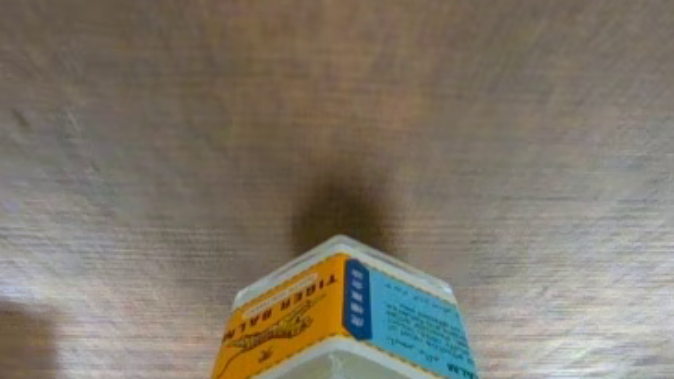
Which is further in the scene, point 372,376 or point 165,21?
point 165,21

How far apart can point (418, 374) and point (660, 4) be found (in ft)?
0.255

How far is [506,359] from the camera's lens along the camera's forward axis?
0.422 ft

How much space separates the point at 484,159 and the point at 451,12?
0.091ft

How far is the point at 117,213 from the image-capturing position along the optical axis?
4.60 inches

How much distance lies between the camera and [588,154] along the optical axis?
11.3 centimetres

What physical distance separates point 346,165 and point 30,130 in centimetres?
5.8

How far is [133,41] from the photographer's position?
4.16 inches

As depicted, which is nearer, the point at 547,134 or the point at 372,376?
the point at 372,376

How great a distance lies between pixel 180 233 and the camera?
0.388 ft

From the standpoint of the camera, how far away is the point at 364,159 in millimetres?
113

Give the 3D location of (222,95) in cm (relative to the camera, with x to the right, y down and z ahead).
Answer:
(-2.0, -1.7, 10.9)

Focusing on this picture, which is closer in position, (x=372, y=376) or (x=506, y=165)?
(x=372, y=376)

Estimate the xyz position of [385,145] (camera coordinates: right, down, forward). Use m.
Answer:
(0.009, -0.008, 0.112)

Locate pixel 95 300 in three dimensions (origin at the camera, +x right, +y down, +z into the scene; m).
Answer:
(-0.050, 0.023, 0.123)

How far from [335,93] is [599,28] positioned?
0.048 metres

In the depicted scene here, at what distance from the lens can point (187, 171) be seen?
0.374 ft

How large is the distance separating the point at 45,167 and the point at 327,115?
0.054 meters

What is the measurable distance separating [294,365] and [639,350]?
91mm

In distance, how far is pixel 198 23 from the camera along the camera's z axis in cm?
10.5

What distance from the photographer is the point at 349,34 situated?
10.5cm
